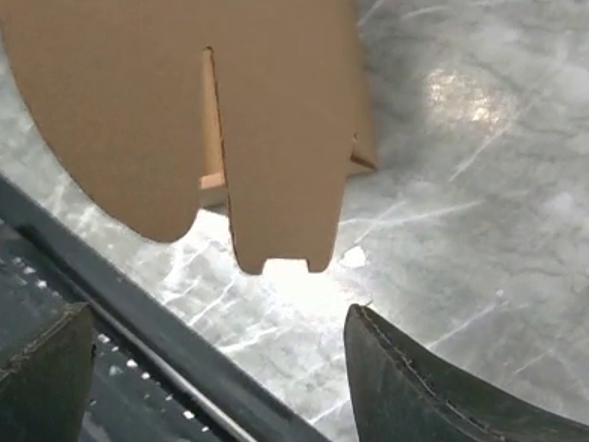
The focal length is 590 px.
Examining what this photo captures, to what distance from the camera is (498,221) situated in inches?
9.13

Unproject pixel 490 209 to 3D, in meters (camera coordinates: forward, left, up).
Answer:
(0.233, -0.074, 0.004)

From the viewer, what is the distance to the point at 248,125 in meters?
0.136

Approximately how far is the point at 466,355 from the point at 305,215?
10.4cm

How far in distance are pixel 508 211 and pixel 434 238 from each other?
0.094 feet

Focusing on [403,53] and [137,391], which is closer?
[403,53]

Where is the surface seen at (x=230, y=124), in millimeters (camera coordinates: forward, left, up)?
(129, 14, 21)

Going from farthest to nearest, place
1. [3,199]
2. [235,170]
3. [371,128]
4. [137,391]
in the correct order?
[3,199], [137,391], [371,128], [235,170]

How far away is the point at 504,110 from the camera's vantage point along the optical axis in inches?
9.20

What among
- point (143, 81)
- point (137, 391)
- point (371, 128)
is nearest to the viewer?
point (143, 81)

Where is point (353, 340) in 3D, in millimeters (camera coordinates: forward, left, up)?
(137, -13, -28)

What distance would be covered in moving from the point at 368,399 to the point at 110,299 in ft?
0.713

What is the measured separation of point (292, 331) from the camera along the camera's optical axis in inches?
10.34

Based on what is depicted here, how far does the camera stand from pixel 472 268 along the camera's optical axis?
23.4cm

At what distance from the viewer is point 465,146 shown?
0.239 metres

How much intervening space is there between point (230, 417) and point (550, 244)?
0.514ft

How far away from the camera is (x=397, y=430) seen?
10.0 cm

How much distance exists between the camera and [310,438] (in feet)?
0.845

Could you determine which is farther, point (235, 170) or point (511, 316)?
point (511, 316)

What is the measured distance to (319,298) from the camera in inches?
10.18

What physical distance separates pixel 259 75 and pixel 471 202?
0.414 ft

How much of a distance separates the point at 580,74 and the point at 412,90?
0.197 feet

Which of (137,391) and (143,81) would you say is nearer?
(143,81)
